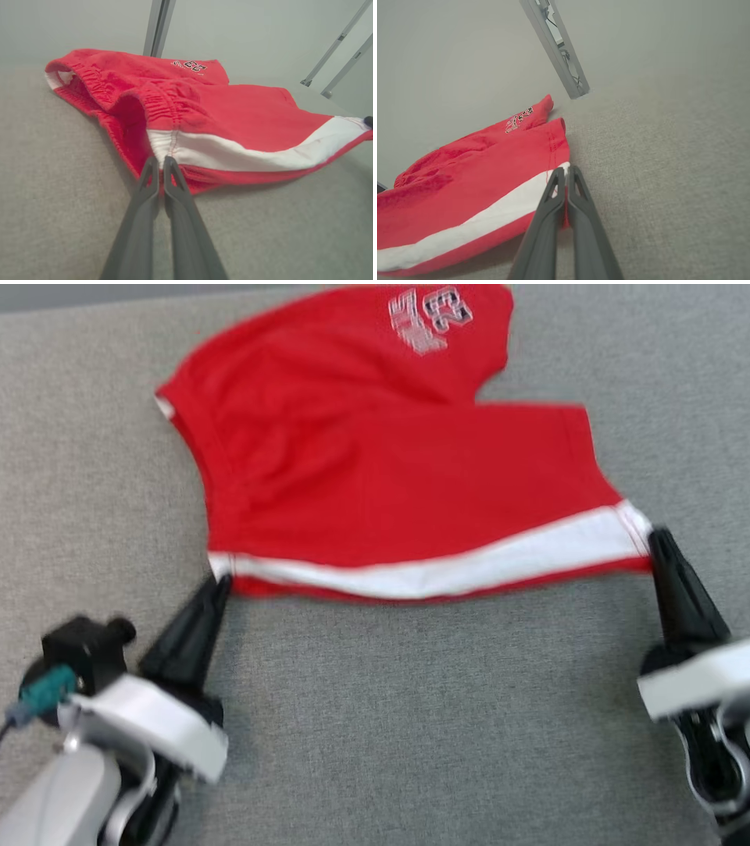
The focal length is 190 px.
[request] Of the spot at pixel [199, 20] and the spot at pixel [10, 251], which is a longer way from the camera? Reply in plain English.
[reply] I think the spot at pixel [199, 20].
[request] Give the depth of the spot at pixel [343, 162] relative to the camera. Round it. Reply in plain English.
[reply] Around 31 centimetres.
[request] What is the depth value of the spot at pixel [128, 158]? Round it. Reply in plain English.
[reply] 14 centimetres.
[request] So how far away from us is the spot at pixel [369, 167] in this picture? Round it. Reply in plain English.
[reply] Estimated at 34 centimetres.
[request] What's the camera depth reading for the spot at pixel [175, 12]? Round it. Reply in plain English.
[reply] About 57 centimetres from the camera.
